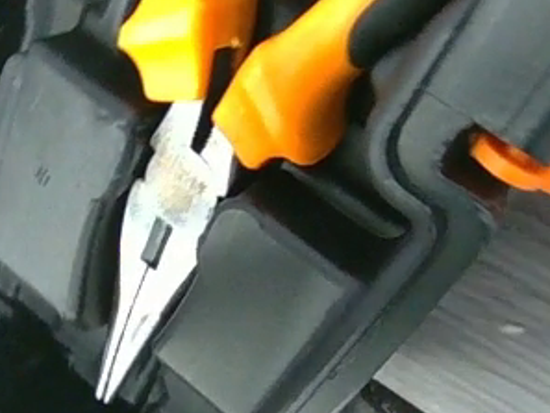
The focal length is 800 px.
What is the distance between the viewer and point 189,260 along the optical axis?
14.4cm

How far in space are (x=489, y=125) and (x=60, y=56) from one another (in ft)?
0.258

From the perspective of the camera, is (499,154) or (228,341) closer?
(499,154)

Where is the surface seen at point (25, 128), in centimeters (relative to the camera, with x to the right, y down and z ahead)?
(-4.8, -1.5, 15.2)

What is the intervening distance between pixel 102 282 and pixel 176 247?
0.024m

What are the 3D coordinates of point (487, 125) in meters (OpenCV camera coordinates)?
(0.027, -0.010, 0.109)

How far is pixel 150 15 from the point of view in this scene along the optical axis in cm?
13.0

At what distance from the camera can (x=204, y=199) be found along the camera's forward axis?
140 millimetres

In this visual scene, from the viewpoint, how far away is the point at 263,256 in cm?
13.4

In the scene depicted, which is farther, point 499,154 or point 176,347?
point 176,347

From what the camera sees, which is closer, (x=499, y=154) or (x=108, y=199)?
(x=499, y=154)

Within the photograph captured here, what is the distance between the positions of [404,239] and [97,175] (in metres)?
0.057

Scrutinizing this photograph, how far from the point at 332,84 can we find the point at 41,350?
107mm

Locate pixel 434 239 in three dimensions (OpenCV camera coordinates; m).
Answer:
(0.022, 0.005, 0.118)

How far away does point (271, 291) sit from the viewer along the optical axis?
0.135 metres

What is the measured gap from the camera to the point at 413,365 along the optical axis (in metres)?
0.157

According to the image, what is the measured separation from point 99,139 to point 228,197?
0.027 meters

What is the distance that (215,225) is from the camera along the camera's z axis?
13.7 centimetres

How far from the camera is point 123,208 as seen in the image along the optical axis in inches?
5.91

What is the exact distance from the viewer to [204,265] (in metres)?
0.141
